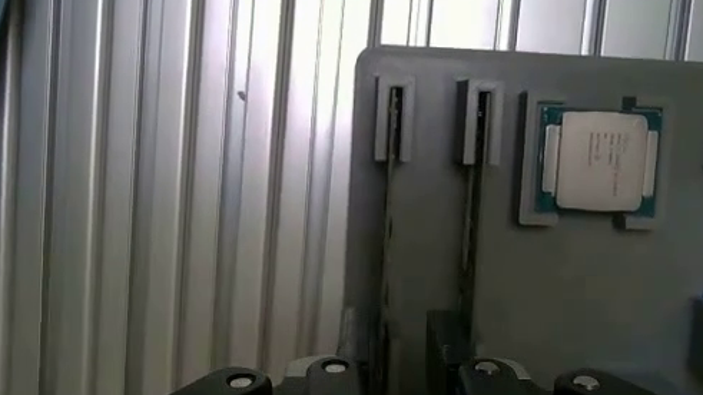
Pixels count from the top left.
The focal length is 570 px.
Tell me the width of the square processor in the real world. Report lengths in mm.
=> 52 millimetres, roughly.
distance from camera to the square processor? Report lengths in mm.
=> Approximately 239 millimetres.
